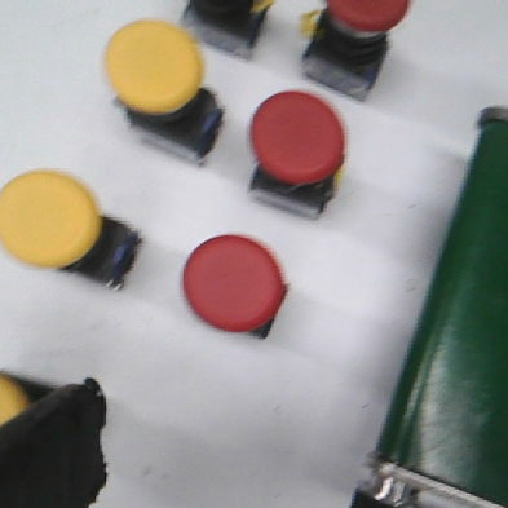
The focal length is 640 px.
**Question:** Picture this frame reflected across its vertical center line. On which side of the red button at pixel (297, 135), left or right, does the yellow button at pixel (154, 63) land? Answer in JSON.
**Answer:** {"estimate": "right"}

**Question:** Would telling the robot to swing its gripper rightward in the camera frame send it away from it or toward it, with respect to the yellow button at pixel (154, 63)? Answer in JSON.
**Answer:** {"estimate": "away from it"}

